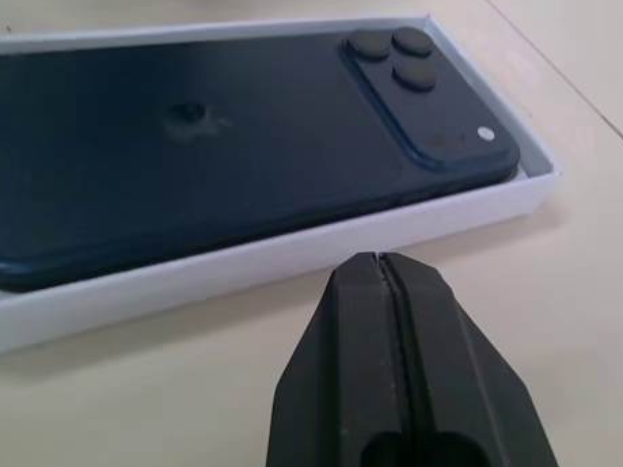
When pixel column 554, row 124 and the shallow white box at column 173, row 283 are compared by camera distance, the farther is pixel column 554, row 124.
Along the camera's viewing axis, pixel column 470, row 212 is 18 cm out.
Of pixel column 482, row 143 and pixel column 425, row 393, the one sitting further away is pixel column 482, row 143.
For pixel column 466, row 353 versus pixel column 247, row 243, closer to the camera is pixel column 466, row 353.
